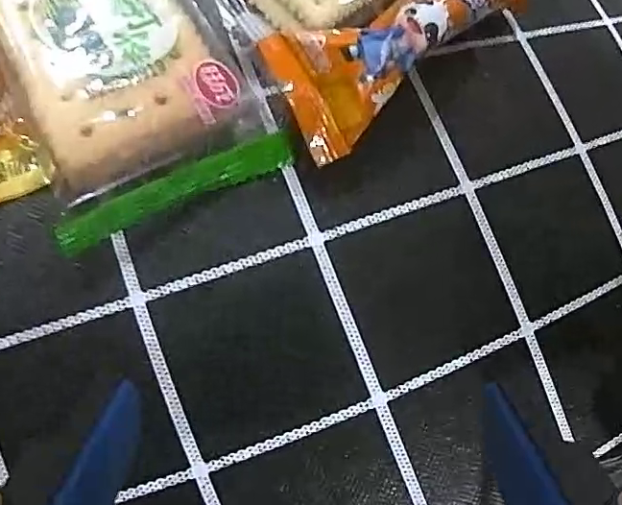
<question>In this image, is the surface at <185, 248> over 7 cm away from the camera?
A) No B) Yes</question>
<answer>B</answer>
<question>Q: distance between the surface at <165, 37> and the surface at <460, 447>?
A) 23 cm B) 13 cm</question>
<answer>B</answer>
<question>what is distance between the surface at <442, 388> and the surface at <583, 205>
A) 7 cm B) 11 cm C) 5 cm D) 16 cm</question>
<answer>A</answer>
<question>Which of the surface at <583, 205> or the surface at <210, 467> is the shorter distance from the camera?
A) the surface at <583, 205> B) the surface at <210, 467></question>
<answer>B</answer>
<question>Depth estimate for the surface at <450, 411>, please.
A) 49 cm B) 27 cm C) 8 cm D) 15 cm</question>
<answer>D</answer>
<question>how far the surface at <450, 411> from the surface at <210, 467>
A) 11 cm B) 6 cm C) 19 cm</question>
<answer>B</answer>
